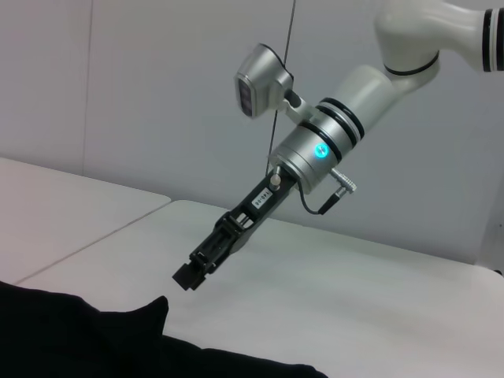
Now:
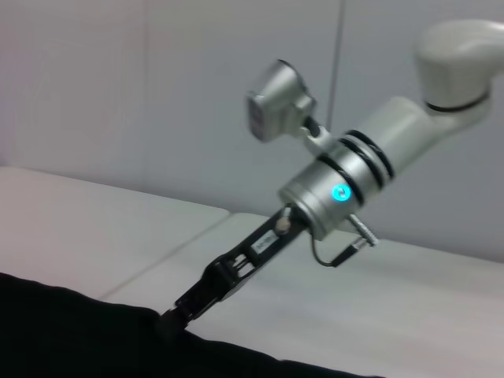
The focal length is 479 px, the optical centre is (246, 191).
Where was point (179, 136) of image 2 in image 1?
[121, 118]
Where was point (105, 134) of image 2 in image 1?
[40, 111]
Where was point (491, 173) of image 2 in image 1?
[429, 168]
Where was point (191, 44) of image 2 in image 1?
[136, 21]
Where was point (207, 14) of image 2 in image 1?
out of view
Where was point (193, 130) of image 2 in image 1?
[135, 112]
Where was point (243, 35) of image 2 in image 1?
[190, 15]
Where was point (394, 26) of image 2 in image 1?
[343, 16]
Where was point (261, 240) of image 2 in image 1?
moved
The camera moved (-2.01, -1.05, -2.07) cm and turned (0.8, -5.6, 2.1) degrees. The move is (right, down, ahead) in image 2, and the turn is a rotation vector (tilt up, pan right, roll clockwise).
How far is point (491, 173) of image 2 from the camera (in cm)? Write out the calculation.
In image 1: (429, 168)
Lens distortion: small
With the camera's turn undone = (429, 168) rotated by (-0.8, 5.6, -2.1) degrees = (484, 166)
Shift in x = 484 - 491 = -7 px, too small to triangulate
Estimated depth: about 80.4 cm
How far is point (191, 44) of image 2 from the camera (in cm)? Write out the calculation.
In image 1: (136, 21)
Lens distortion: small
With the camera's turn undone = (136, 21) rotated by (-0.8, 5.6, -2.1) degrees = (179, 35)
Shift in x = 179 - 191 = -12 px
Pixels from centre = 179 - 246 = -67 px
Depth = (focal length * move right - pixels from centre * move ahead) / shift = (479 * (-2.01) - (-67) * (-2.07)) / (-12) = (-962.79 - 138.69) / (-12) = -1101.48 / (-12) = 91.8 cm
